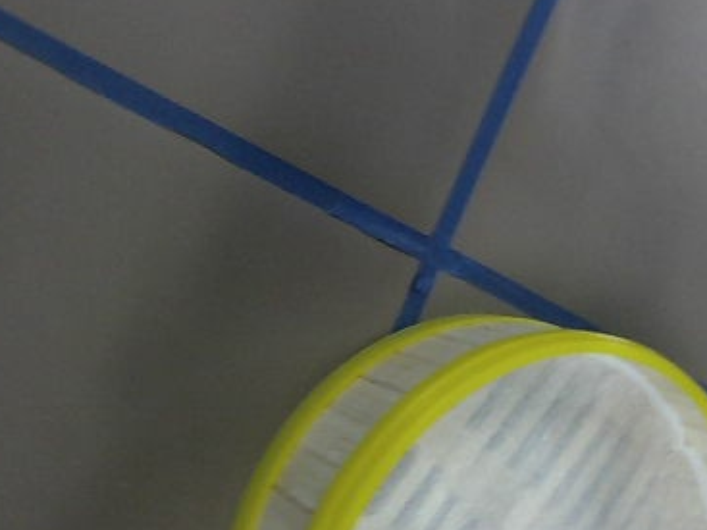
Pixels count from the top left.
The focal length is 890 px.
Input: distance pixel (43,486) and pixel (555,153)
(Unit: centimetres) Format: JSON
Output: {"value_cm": 24.5}
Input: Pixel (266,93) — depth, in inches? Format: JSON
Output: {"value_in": 12.8}
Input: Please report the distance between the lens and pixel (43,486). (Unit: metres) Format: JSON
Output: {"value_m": 0.299}
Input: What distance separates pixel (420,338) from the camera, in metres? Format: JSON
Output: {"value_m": 0.342}
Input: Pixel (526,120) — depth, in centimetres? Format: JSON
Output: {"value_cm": 37.9}
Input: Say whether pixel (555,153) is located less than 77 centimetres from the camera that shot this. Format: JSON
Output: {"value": true}
